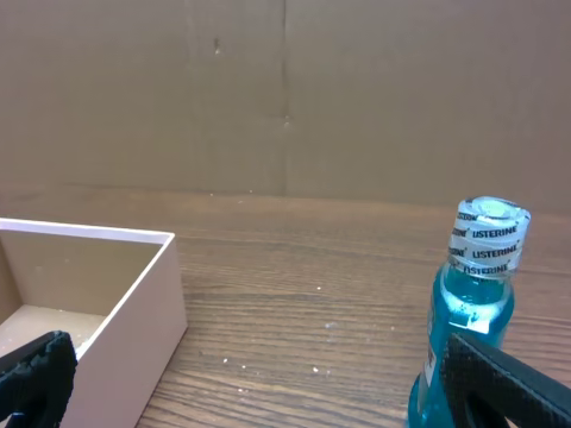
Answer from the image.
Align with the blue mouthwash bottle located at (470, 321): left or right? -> right
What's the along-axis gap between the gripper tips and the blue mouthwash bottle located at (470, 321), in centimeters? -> 7.5 cm
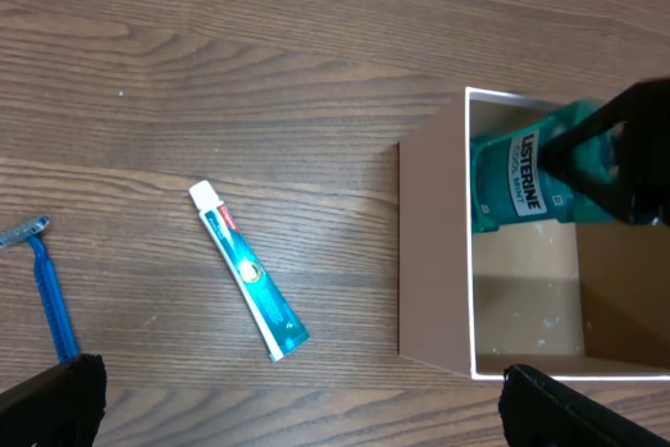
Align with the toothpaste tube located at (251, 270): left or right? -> left
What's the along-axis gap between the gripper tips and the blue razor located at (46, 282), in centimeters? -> 17.0 cm
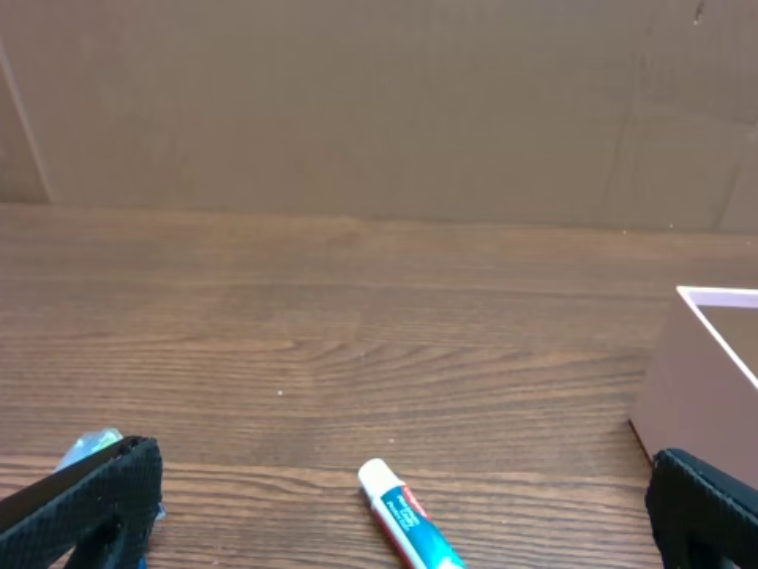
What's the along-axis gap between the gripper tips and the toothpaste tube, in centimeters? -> 10.0 cm
